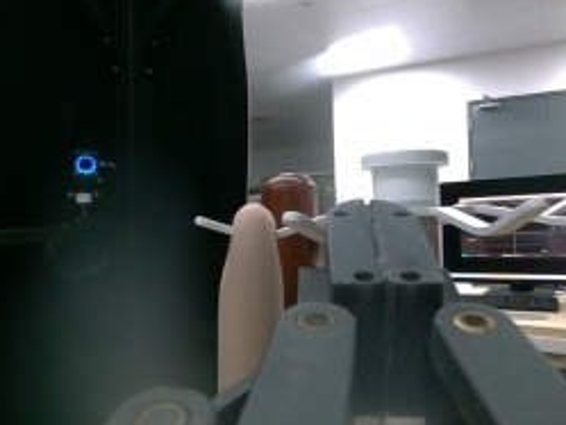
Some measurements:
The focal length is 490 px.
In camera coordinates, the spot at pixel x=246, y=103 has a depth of 140.3 cm.
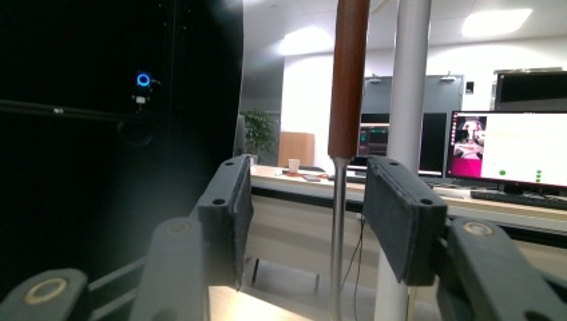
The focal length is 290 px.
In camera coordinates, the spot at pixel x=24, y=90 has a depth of 102.7 cm.
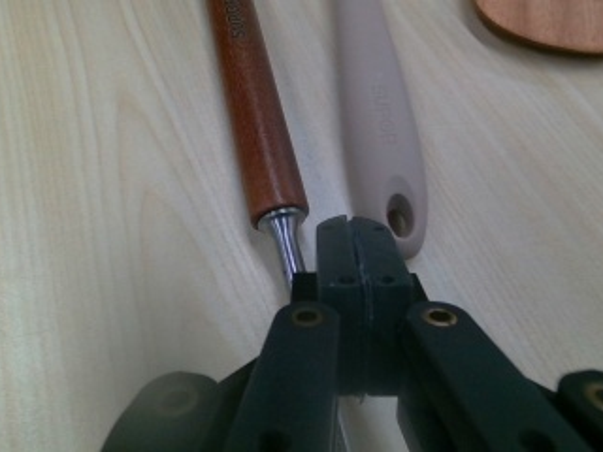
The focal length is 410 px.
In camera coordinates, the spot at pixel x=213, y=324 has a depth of 11.7 cm.
